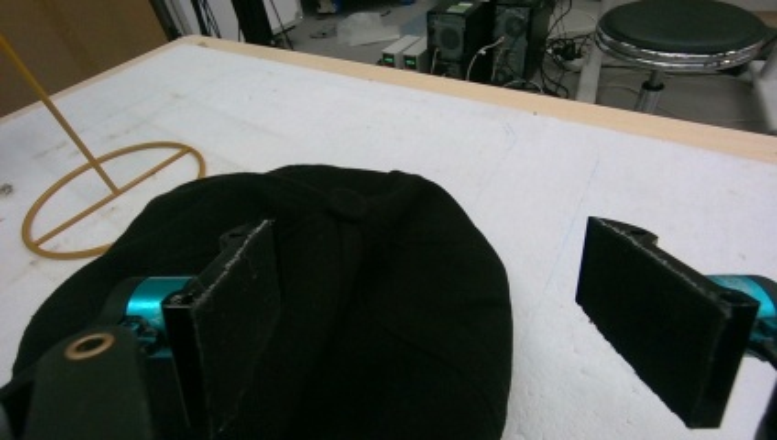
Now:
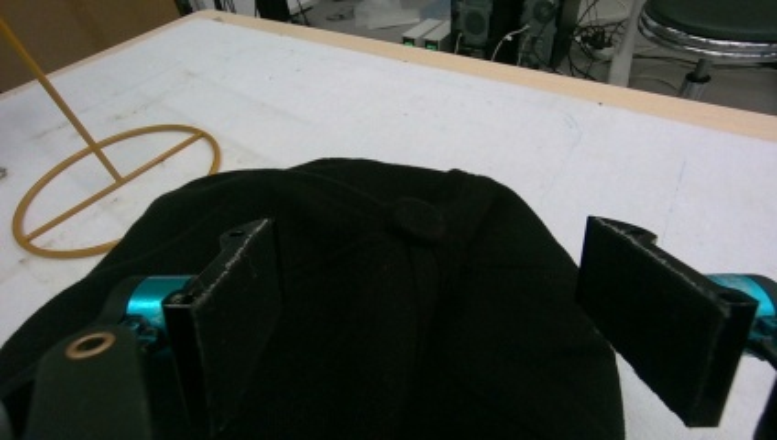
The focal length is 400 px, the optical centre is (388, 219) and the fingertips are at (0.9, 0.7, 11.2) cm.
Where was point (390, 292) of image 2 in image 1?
[325, 255]
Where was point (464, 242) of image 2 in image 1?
[389, 223]
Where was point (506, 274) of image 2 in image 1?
[427, 247]
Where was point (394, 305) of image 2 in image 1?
[328, 264]
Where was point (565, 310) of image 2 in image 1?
[472, 274]
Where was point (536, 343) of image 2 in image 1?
[446, 298]
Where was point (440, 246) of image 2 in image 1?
[364, 223]
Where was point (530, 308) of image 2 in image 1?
[444, 273]
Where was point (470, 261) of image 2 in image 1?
[397, 238]
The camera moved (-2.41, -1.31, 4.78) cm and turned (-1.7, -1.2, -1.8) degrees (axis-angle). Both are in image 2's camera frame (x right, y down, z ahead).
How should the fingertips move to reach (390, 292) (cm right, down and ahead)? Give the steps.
In image 1: (325, 255)
Lens distortion: small
Without the rotation = (325, 255) rotated by (1.7, 1.2, 1.8) degrees = (333, 241)
Parallax in x = 333 − 390 = -57 px
Pixels from centre = 333 − 388 = -55 px
Depth = (focal length × move right − pixels from centre × move ahead) / parallax = (400 × (-2.41) − (-55) × 4.78) / (-57) = (-964 − (-262.9)) / (-57) = -701.1 / (-57) = 12.3 cm
Right of the camera = (x − centre x) × depth / focal length = (390 − 388) × 12.3 / 400 = 0.1 cm
Down from the camera = (y − centre y) × depth / focal length = (292 − 219) × 12.3 / 400 = 2.2 cm
From the fingertips = (right, down, depth) − fingertips = (0.1, 2.2, 12.3) − (0.9, 0.7, 11.2) = (-0.8, 1.5, 1.1) cm
If I closed now, would that point be between the fingertips? no
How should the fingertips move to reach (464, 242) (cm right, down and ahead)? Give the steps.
In image 1: (389, 223)
Lens distortion: small
Without the rotation = (389, 223) rotated by (1.7, 1.2, 1.8) degrees = (397, 211)
Parallax in x = 397 − 464 = -67 px
Pixels from centre = 397 − 388 = 9 px
Depth = (focal length × move right − pixels from centre × move ahead) / parallax = (400 × (-2.41) − 9 × 4.78) / (-67) = (-964 − 43.02) / (-67) = -1007.02 / (-67) = 15.0 cm
Right of the camera = (x − centre x) × depth / focal length = (464 − 388) × 15.0 / 400 = 2.9 cm
Down from the camera = (y − centre y) × depth / focal length = (242 − 219) × 15.0 / 400 = 0.9 cm
From the fingertips = (right, down, depth) − fingertips = (2.9, 0.9, 15.0) − (0.9, 0.7, 11.2) = (2.0, 0.2, 3.8) cm
If I closed now, would that point be between the fingertips? no
